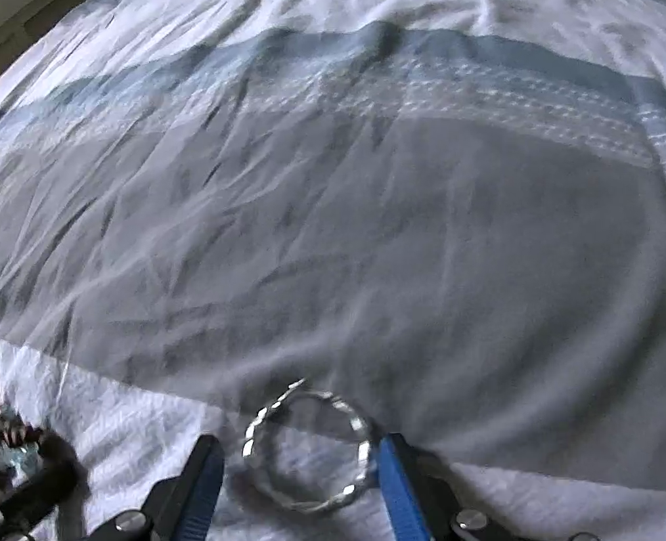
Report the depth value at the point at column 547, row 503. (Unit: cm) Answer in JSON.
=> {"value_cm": 9.4}
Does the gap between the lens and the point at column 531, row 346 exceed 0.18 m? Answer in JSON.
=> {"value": false}
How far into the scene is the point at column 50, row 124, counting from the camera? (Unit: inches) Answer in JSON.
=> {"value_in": 11.3}
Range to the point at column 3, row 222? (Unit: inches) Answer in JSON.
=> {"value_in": 8.7}
